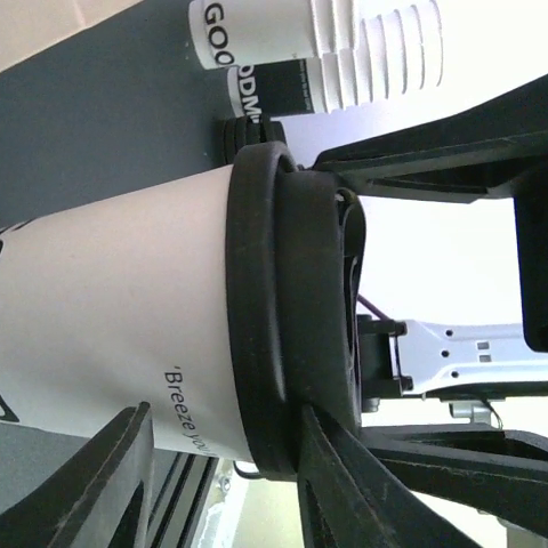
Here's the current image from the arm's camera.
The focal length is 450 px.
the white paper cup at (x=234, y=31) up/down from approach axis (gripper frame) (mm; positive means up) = 98
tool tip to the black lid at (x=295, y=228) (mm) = 45
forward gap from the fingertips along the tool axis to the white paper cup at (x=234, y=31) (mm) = 385
